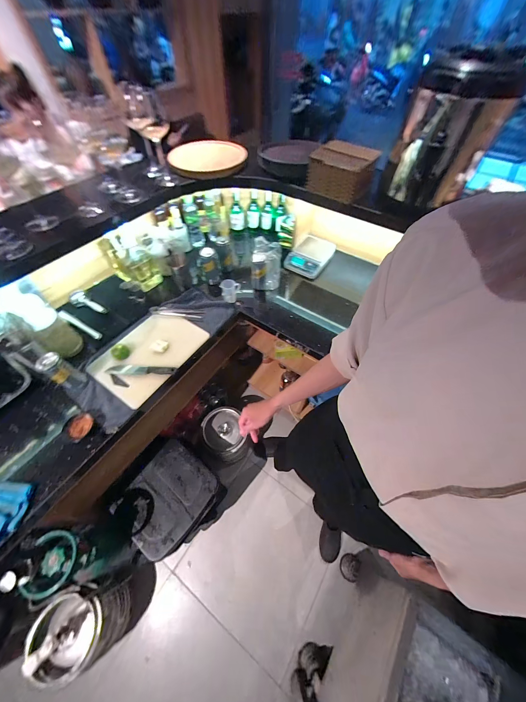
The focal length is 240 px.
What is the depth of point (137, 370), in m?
0.778
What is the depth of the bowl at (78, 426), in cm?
68.7
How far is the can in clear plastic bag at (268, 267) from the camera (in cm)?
99.8
